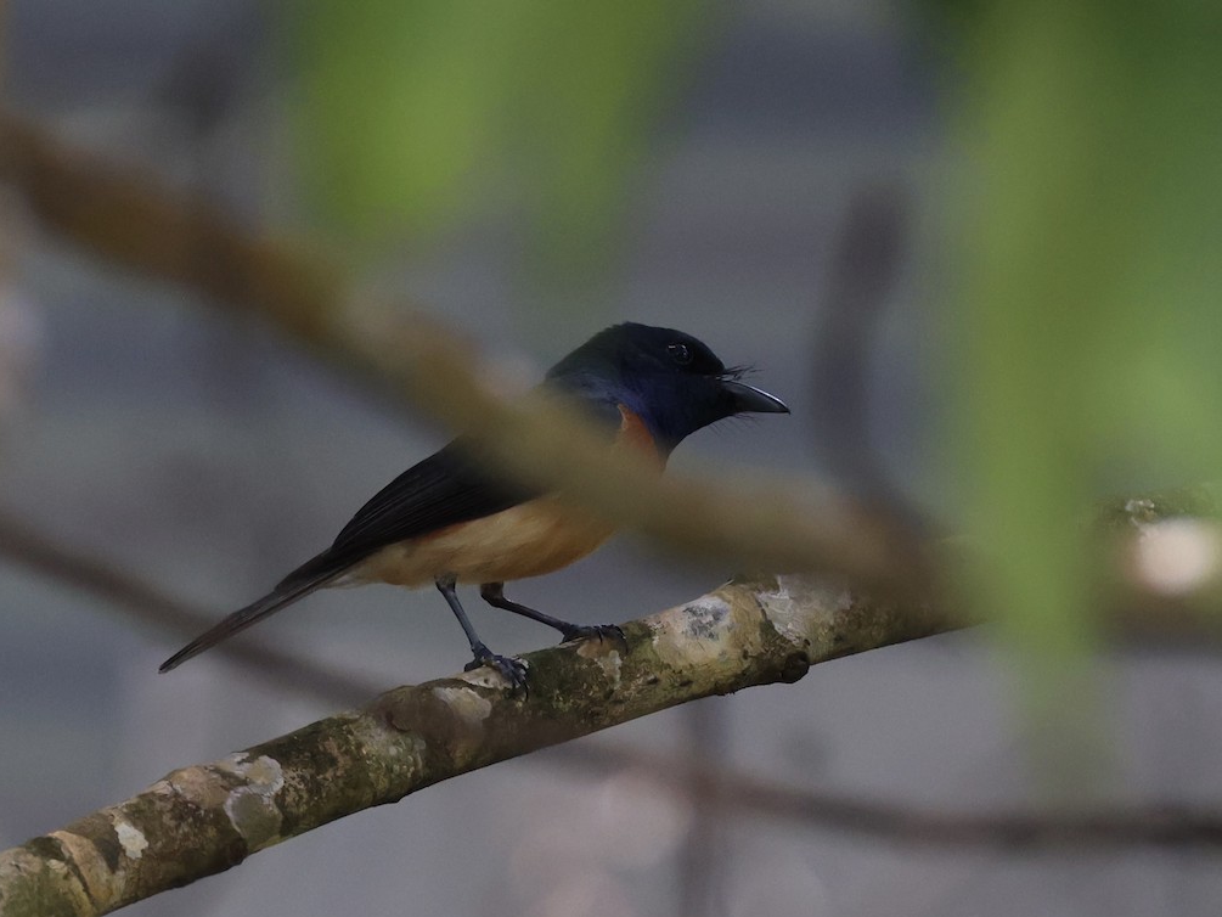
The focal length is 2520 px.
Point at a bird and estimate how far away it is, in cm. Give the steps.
Location: (513, 518)
Edge pixels: (163, 671), (745, 370)
Size in the image = √((745 - 163)² + (671 - 370)²) = 655 px
Real size ≈ 12.2 cm
Depth = focal length · real size / size in the image = 2520 · 12.2 / 655 = 46.9 cm
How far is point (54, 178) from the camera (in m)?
0.229
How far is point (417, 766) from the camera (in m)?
0.360
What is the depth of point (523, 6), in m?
0.199
